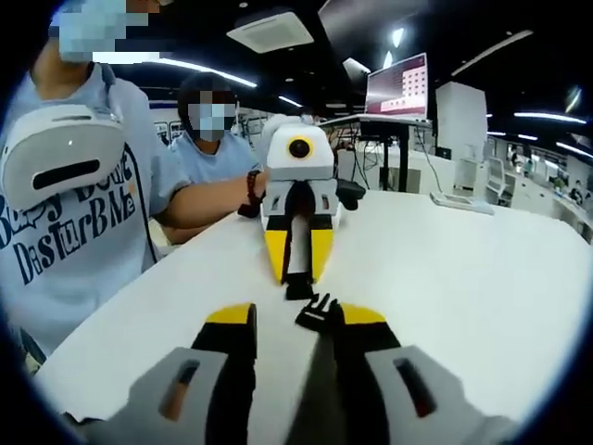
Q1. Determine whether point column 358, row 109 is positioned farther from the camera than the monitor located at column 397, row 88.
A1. Yes.

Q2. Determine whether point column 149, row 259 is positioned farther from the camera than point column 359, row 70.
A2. No.

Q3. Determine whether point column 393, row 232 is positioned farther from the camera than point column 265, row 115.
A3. No.

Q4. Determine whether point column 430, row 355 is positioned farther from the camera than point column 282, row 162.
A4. No.

